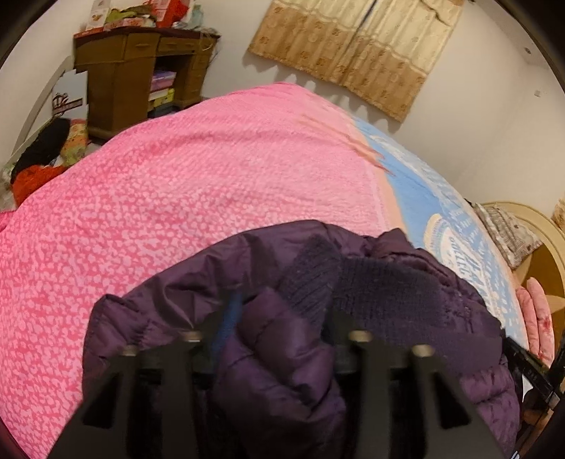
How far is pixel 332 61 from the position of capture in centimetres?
126.7

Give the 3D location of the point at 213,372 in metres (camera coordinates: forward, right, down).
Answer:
(0.062, -0.025, 0.051)

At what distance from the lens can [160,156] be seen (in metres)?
0.17

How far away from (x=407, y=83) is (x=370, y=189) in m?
1.71

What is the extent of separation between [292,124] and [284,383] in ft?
1.17

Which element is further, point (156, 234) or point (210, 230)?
point (210, 230)

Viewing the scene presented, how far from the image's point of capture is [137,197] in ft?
0.41

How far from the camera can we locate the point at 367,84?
1329 mm

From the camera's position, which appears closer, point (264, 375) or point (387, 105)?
point (264, 375)

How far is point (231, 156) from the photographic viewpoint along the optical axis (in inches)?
8.12

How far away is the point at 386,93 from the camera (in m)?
1.33

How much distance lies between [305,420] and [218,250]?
0.343 feet

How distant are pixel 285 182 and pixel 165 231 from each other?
5.11 inches

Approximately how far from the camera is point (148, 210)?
0.12 meters

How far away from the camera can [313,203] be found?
0.695ft

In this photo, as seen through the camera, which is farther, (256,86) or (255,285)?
(256,86)

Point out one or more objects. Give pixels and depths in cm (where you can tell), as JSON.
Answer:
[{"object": "pillow", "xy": [505, 233]}, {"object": "wooden desk", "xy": [136, 70]}, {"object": "pink spotted blanket", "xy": [193, 183], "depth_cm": 15.9}, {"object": "dark purple puffer jacket", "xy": [406, 293]}]

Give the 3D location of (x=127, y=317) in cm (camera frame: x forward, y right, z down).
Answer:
(8.2, -7.8, 4.3)
